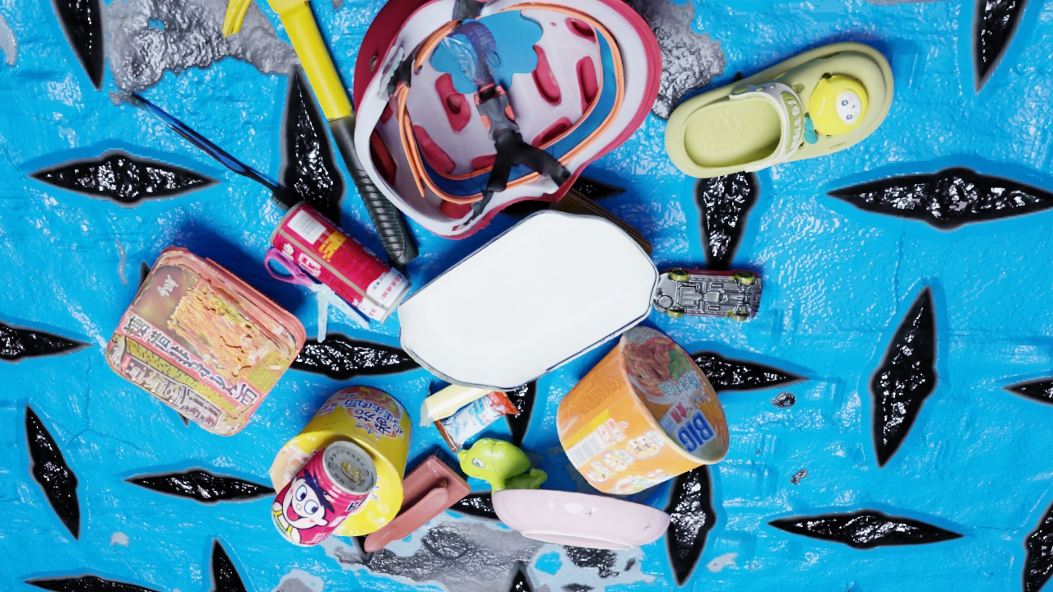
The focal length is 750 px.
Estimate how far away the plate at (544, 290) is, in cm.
72.0
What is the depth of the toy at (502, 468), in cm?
86.3
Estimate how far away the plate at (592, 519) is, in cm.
80.7
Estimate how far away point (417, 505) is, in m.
0.847
